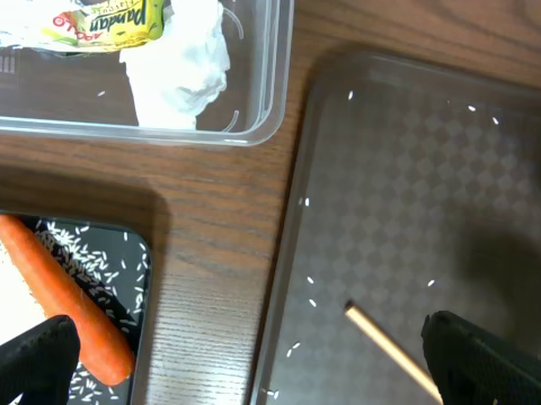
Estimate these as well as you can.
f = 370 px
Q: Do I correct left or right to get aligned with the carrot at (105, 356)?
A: left
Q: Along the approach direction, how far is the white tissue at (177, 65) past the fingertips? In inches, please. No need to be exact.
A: 8in
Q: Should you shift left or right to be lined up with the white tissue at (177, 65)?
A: left
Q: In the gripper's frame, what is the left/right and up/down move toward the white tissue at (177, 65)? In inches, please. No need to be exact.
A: 2in left, then 2in up
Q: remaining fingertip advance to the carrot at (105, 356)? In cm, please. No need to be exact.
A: 10cm
